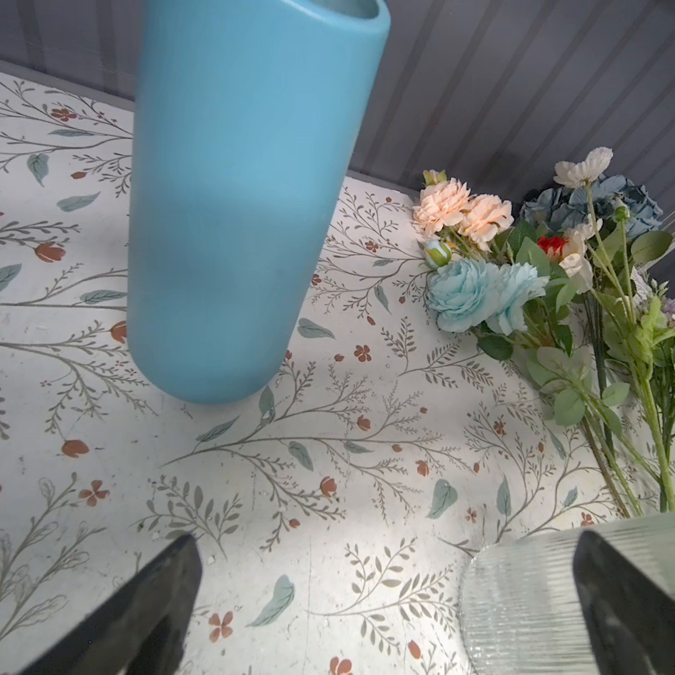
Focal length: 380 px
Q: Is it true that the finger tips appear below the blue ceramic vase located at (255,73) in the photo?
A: Yes.
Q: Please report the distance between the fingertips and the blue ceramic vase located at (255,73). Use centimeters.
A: The distance separating the blue ceramic vase from the fingertips is 12.8 centimeters.
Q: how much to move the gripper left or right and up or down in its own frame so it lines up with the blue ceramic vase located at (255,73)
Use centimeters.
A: The alignment correction needed for the blue ceramic vase located at (255,73) in gripper coordinates is 3.6 centimeters to the left and 10.2 centimeters up.
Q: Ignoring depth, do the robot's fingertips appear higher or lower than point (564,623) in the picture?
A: In the picture, the robot's fingertips appear higher than point (564,623).
